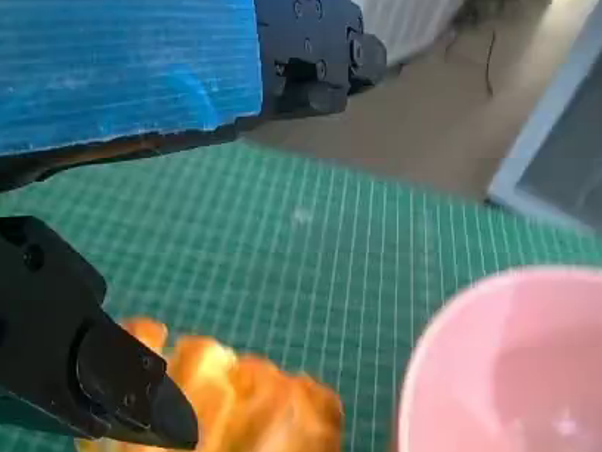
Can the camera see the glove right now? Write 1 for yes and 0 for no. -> 0
